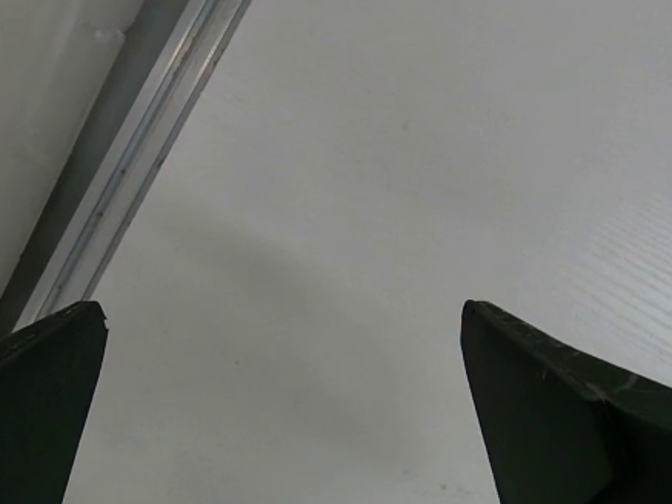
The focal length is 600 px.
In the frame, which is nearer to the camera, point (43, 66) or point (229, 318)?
point (229, 318)

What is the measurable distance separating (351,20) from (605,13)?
0.376ft

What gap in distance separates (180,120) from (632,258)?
0.743 ft

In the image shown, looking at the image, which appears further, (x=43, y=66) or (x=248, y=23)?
(x=43, y=66)

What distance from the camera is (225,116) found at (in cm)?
30.6

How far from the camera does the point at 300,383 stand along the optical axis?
0.287m

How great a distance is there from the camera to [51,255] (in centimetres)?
37.7

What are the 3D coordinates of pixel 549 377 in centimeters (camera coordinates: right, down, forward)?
(3.4, 2.0, 9.9)

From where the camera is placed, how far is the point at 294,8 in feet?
0.992

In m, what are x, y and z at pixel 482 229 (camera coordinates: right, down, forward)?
(0.065, -0.010, 0.276)

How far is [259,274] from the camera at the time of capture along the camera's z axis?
296 mm

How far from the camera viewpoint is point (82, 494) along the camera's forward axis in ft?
1.006

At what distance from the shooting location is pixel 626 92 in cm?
26.7

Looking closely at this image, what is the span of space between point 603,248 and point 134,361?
0.231 metres

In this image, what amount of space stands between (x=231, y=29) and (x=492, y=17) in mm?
130

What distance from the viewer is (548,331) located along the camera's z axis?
26.7 centimetres

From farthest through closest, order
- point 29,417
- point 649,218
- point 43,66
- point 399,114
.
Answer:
point 43,66 → point 399,114 → point 649,218 → point 29,417

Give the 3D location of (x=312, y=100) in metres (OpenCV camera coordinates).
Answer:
(-0.012, -0.075, 0.297)

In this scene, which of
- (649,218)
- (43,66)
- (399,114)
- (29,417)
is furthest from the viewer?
(43,66)

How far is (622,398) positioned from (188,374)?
24.6 cm

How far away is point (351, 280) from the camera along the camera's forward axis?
0.939 feet

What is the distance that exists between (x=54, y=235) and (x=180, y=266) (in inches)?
5.40
